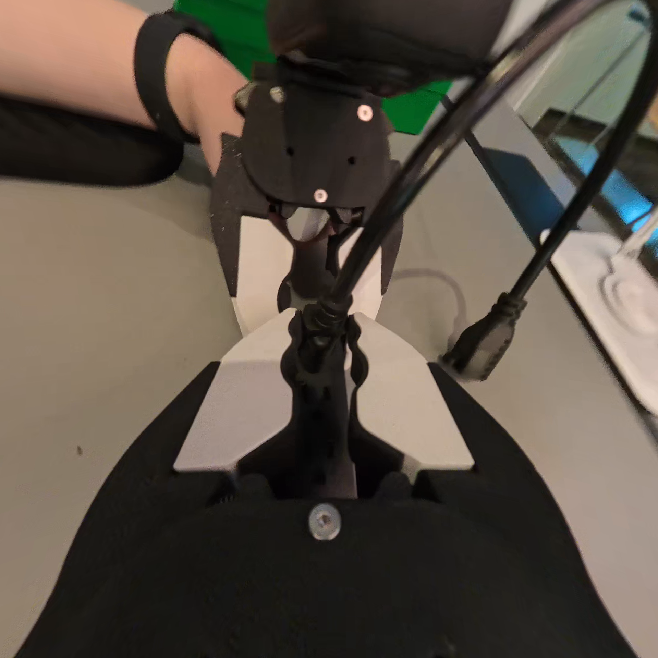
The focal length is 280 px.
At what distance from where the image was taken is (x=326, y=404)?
15.6 cm

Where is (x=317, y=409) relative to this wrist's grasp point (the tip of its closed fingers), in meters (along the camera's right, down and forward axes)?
(-0.006, 0.052, 0.009)

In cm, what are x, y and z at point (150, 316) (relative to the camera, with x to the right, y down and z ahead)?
(-11.1, -0.8, 17.2)

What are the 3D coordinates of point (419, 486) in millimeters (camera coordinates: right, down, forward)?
(21, 36, 64)

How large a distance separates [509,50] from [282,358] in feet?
0.323

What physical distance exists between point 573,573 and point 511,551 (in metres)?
0.012

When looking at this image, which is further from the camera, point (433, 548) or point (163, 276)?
point (163, 276)

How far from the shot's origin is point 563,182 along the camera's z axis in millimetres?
435

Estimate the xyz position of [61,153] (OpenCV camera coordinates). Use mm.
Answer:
(-181, -119, 187)

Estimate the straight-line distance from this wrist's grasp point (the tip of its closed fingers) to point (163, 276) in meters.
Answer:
0.121

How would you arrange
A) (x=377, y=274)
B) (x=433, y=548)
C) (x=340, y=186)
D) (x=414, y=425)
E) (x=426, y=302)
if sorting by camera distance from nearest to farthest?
(x=433, y=548) → (x=414, y=425) → (x=340, y=186) → (x=377, y=274) → (x=426, y=302)

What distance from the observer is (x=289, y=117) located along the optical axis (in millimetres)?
120

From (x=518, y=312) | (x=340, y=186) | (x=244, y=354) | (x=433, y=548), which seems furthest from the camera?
(x=518, y=312)

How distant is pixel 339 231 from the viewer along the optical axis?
0.528 ft

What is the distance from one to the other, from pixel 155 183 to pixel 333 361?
20.1cm

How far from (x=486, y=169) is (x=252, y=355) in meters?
0.444

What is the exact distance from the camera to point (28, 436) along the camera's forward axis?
5.17 inches

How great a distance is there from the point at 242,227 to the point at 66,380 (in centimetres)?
12.4

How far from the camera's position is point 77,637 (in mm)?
38

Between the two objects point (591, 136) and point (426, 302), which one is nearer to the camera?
point (426, 302)

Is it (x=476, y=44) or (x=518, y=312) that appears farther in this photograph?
(x=518, y=312)

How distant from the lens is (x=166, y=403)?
0.153 m

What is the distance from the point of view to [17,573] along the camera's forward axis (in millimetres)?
112

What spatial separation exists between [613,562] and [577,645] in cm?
24.2

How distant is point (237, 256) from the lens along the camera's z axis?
13.5 centimetres

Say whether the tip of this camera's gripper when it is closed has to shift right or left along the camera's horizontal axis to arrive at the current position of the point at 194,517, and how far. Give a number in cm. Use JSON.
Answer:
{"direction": "left", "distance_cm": 2.4}

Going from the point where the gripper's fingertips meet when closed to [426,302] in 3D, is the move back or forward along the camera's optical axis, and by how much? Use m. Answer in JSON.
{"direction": "forward", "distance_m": 0.096}
